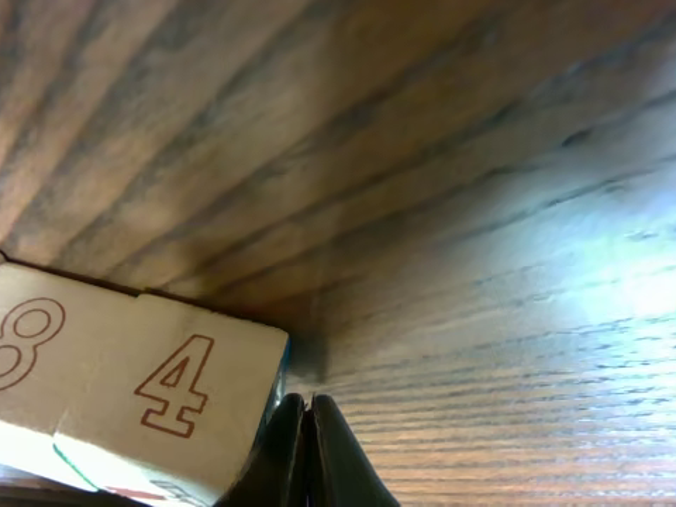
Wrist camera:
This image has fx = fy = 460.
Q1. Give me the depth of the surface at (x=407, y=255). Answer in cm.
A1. Around 6.7 cm.

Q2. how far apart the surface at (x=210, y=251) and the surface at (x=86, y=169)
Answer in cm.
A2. Roughly 2.3 cm.

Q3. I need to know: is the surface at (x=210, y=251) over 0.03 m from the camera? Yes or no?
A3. yes

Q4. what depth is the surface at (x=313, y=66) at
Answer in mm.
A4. Around 49 mm.

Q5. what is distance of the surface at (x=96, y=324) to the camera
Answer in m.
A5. Maybe 0.086 m.

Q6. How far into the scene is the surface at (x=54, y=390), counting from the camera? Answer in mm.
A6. It's about 79 mm away.

